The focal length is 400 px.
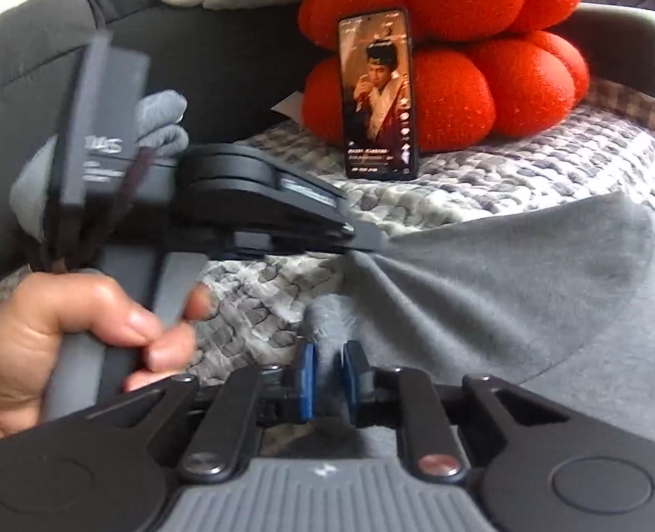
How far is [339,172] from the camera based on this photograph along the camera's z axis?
0.40 metres

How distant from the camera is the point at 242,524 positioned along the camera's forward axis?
0.04 metres

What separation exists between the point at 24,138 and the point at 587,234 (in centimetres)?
64.7

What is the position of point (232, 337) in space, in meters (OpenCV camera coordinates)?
(-0.058, 0.044, 0.239)

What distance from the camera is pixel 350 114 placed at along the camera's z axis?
36.7 centimetres

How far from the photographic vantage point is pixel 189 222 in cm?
16.0

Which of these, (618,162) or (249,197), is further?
(618,162)

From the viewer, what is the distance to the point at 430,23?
32.2 centimetres

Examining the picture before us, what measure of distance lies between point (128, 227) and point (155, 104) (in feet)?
0.56

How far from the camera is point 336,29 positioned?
0.35 m

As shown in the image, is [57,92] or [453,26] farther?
[57,92]

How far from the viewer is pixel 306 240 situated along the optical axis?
196mm

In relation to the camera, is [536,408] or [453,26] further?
[453,26]

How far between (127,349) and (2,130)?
1.729 feet

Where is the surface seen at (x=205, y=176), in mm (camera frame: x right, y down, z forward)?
(-44, -32, 138)

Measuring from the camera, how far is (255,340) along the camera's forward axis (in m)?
0.23

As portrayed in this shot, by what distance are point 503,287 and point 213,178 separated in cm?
12.8

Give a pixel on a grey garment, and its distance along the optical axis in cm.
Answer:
[534, 298], 15.3 cm
